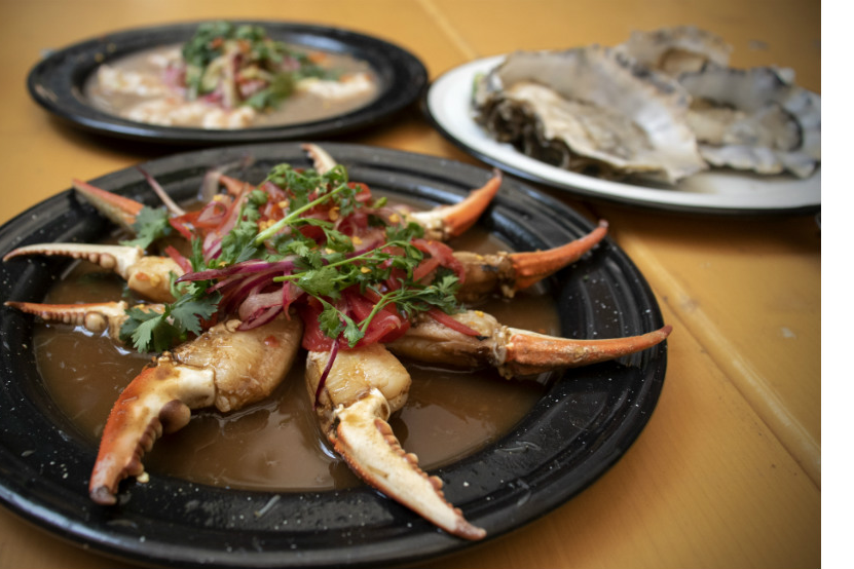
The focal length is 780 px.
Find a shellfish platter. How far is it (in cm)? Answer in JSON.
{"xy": [641, 125], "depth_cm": 47.4}
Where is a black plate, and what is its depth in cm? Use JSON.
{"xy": [91, 52], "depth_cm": 56.7}
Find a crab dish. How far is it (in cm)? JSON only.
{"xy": [308, 312], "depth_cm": 28.7}
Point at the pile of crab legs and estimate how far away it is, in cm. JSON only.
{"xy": [350, 374], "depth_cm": 26.3}
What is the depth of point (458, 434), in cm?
26.6
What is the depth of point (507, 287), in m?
0.327
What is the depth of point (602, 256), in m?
0.337
